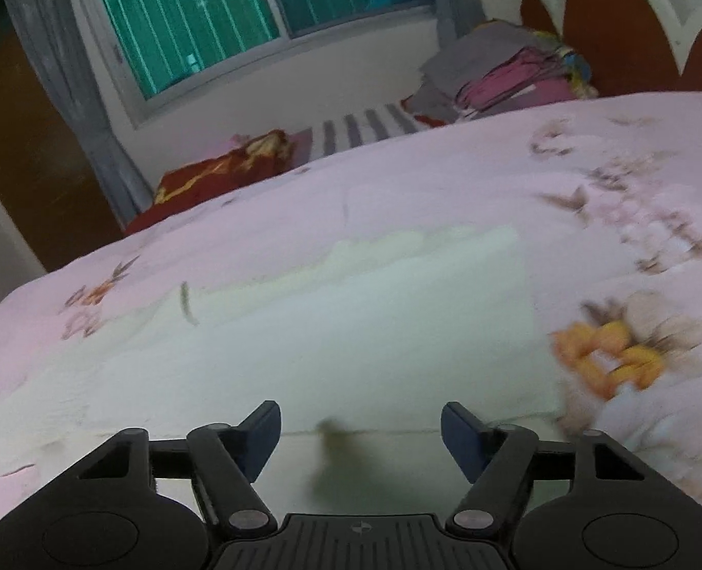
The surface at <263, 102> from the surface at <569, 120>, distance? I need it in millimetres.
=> approx 1578mm
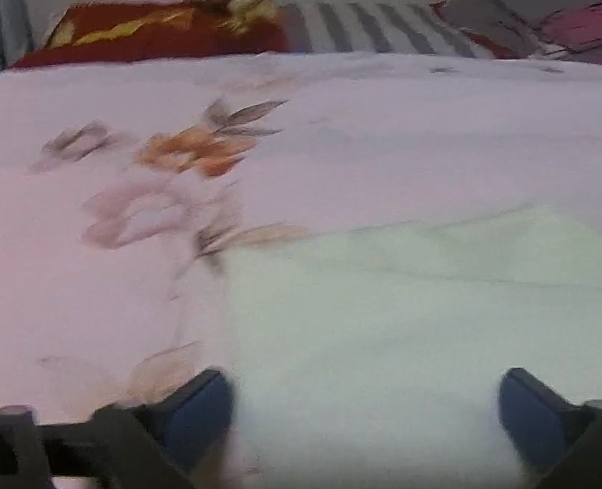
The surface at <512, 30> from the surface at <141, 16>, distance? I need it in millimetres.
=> approx 934mm
